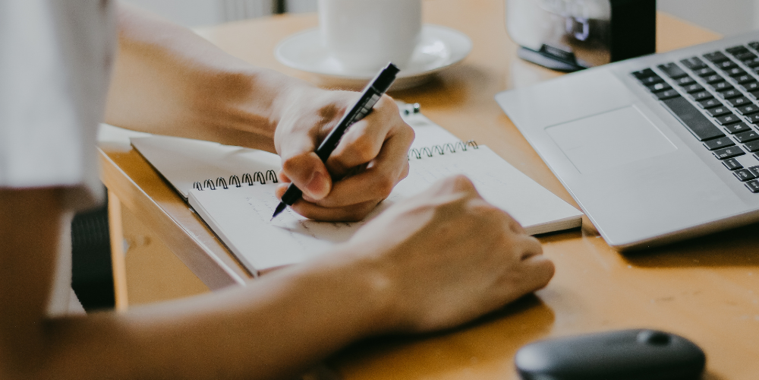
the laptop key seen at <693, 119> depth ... 63.2 cm
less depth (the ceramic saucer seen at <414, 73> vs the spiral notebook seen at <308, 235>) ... the spiral notebook
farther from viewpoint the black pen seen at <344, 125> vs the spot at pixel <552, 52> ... the spot at pixel <552, 52>
